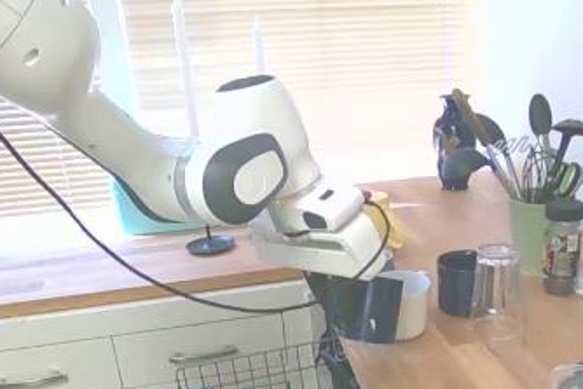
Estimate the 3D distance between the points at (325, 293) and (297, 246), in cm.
8.1
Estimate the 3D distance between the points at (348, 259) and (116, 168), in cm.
27.8
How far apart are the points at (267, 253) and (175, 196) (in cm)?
20.9
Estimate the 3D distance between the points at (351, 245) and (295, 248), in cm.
11.0
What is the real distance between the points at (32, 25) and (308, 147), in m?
0.33
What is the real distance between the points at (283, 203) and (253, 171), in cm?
8.6
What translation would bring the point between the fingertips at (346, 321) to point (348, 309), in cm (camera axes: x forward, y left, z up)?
-2.5, -0.3, 1.8
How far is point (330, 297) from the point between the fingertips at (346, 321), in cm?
4.5
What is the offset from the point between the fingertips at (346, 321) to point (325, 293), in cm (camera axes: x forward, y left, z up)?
-3.1, 2.8, 3.9
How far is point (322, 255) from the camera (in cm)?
84.5
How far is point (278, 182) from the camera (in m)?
0.74
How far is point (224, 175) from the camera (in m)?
0.69
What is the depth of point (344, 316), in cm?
91.4
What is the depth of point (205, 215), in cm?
72.0
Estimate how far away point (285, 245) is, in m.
0.88
